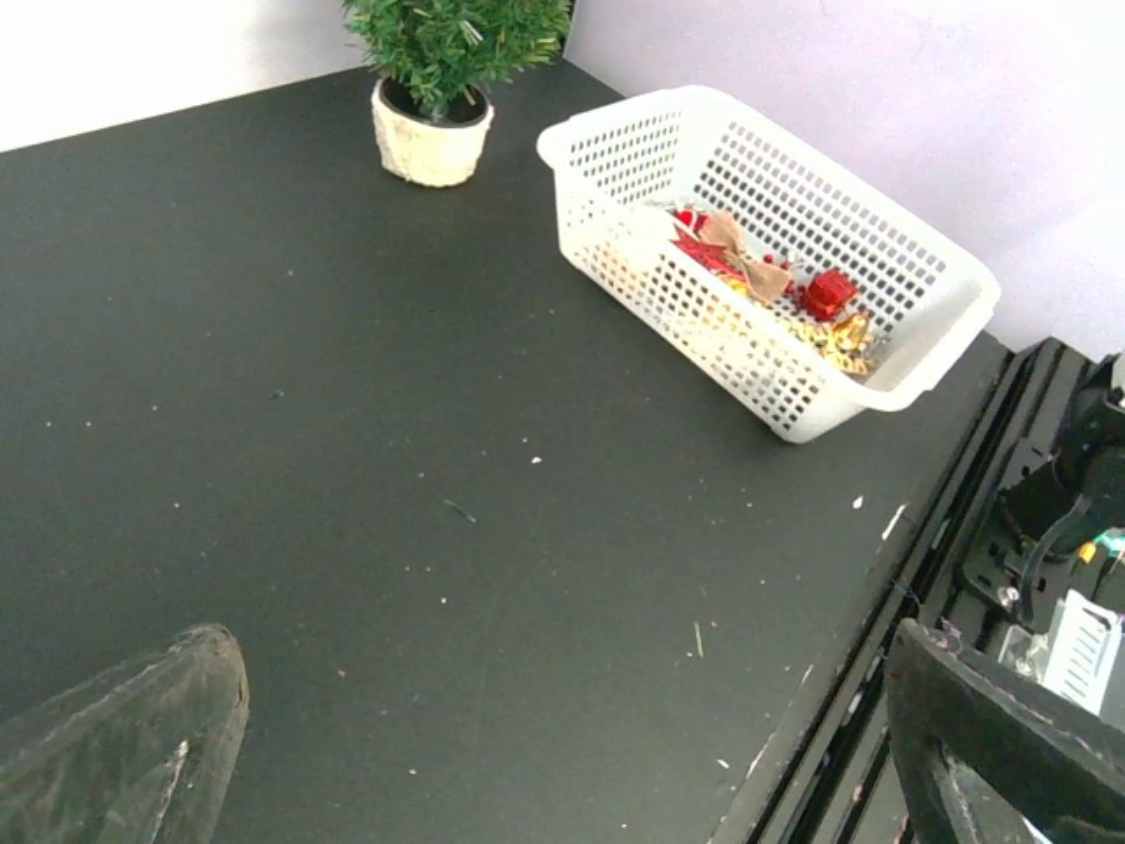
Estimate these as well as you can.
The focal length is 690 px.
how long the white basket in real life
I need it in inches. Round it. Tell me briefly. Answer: 14 inches, roughly.
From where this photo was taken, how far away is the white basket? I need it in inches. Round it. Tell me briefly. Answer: About 27 inches from the camera.
